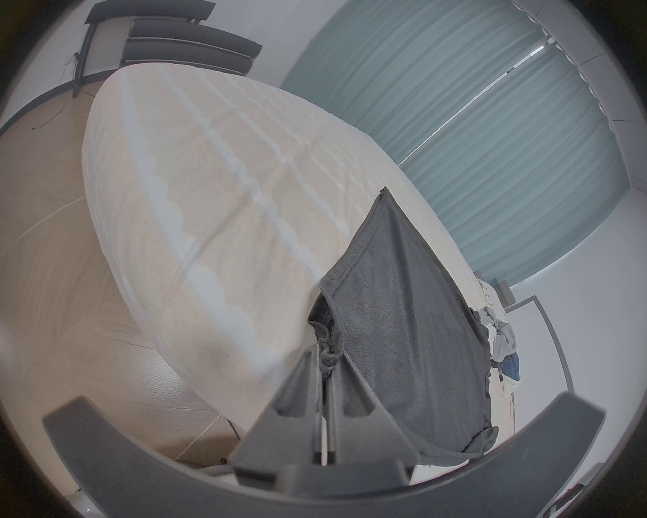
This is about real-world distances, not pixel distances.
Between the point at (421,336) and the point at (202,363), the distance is two hundred twenty-one millimetres.
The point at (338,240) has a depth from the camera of one hundred eighty-two millimetres.
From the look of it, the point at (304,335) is one hundred ten millimetres from the camera.
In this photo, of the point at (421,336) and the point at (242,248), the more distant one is the point at (421,336).
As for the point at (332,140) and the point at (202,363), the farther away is the point at (332,140).
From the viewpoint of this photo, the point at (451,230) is one thousand four hundred millimetres away.
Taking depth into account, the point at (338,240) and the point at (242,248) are one hundred one millimetres apart.
